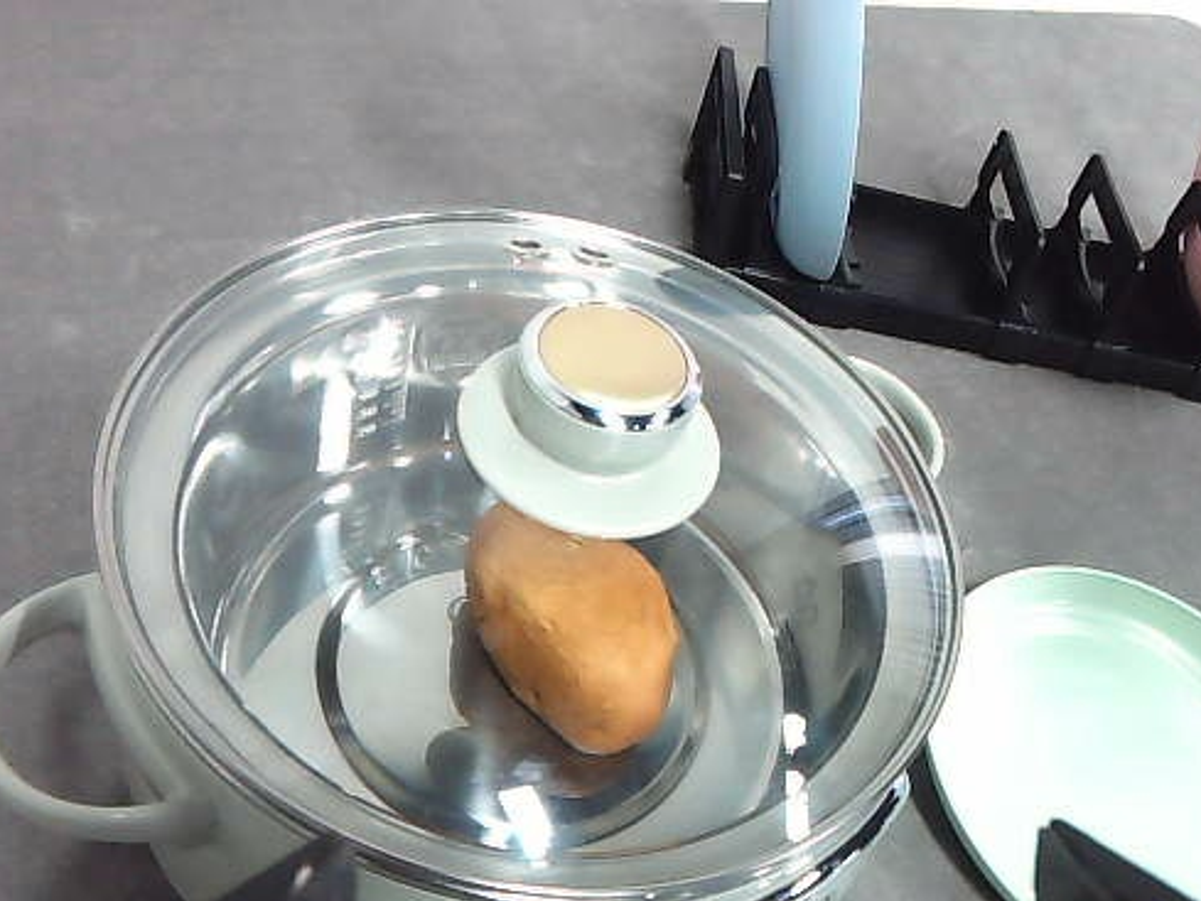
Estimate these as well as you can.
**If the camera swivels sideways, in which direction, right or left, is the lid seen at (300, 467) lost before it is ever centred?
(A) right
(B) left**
A

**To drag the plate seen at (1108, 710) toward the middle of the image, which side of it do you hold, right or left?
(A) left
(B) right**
A

